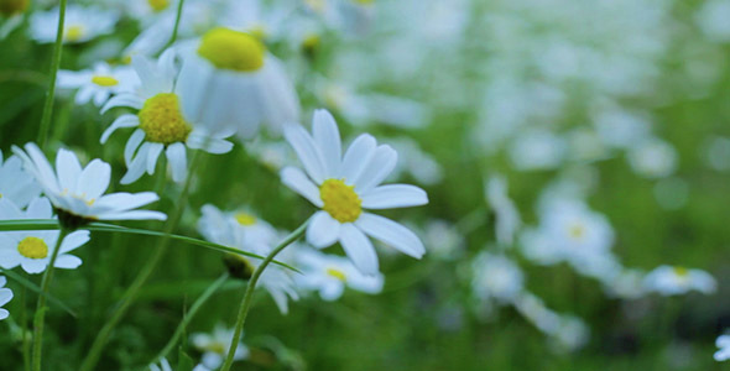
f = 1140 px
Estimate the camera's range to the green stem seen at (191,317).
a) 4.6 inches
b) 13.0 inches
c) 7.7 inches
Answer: c)
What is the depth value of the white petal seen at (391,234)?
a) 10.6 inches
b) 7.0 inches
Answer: b)
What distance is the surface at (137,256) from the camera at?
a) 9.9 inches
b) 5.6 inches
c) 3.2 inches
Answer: a)
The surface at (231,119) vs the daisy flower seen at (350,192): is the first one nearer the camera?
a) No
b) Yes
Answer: b)
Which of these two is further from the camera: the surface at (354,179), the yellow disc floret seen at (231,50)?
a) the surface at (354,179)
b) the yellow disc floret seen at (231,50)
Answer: a)
